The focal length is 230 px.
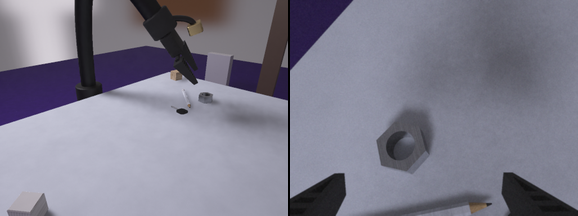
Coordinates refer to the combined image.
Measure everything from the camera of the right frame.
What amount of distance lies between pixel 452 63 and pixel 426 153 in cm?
9.9

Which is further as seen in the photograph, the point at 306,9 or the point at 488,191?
the point at 306,9

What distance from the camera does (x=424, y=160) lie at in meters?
0.20

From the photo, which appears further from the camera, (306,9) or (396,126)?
(306,9)

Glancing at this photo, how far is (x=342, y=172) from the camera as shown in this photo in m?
0.21

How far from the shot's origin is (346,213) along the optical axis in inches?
7.69

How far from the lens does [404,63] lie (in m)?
0.25

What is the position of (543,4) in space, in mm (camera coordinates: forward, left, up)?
(248, -119, 112)

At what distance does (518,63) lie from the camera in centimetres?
22.5

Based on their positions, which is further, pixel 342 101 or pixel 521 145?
pixel 342 101

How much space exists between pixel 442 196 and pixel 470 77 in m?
0.11

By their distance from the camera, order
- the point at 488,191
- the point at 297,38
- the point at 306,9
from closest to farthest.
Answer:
1. the point at 488,191
2. the point at 297,38
3. the point at 306,9

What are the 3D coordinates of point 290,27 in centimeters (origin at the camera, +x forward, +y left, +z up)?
(155.1, 97.8, 54.9)

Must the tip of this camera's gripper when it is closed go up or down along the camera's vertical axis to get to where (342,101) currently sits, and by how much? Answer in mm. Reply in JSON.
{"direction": "up", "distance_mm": 44}

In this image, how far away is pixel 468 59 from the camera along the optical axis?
236 millimetres

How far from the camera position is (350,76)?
25.0 cm

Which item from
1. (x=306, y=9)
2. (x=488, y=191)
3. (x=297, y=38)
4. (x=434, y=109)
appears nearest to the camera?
(x=488, y=191)

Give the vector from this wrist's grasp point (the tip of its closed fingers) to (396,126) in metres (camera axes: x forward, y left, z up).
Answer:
(0.085, 0.028, 0.021)

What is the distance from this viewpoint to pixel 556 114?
201mm

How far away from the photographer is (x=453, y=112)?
0.709ft

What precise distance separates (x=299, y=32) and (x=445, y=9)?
5.232 ft

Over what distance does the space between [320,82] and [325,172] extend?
100 millimetres

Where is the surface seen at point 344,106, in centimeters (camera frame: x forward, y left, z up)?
(23.7, 9.3, 0.1)

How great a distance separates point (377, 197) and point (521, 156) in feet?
0.42

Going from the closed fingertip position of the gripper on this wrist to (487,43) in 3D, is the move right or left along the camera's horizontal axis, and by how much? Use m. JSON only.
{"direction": "right", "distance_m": 0.061}

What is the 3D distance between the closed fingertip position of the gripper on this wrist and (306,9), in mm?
1879

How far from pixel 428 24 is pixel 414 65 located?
5.6cm
